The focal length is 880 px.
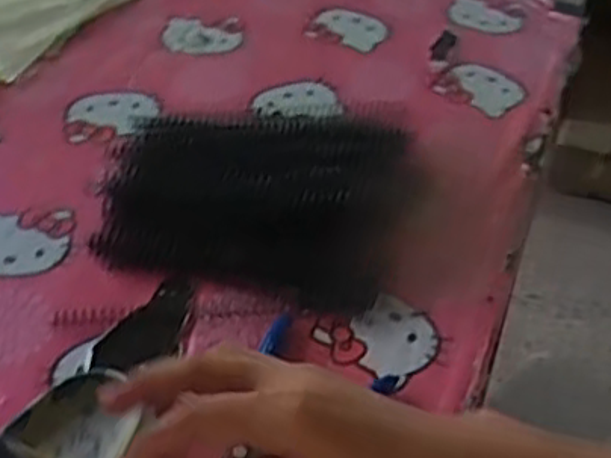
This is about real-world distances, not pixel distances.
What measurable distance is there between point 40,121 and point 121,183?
14.5 cm

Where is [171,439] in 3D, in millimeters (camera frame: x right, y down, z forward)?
(-51, 80, 333)

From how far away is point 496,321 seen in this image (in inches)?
23.69

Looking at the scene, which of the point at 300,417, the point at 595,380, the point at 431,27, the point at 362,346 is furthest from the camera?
the point at 595,380

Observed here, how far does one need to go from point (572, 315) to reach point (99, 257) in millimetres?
1344

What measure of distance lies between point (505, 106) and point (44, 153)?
403mm

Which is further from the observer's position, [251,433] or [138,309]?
[138,309]

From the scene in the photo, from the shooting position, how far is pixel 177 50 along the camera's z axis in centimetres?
84.2

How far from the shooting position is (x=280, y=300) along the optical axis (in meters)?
0.595

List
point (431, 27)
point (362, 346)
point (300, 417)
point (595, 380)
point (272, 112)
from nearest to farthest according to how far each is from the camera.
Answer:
point (300, 417) → point (362, 346) → point (272, 112) → point (431, 27) → point (595, 380)

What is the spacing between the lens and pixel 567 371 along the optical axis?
1.673m

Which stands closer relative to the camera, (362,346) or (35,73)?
(362,346)

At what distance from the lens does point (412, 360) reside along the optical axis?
22.46 inches

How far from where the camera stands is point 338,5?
3.126 ft

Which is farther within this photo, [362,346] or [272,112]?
[272,112]

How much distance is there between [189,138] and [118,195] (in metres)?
0.075

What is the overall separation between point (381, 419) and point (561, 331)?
60.44 inches

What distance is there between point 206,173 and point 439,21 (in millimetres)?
382

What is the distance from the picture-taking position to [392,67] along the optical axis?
0.819m

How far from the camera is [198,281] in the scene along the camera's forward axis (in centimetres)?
60.3

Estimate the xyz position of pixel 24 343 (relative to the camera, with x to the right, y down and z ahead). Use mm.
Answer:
(-180, 74, 558)

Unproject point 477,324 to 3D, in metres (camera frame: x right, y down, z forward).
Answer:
(0.116, 0.064, 0.594)

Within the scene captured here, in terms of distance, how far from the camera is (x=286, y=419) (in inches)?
12.71
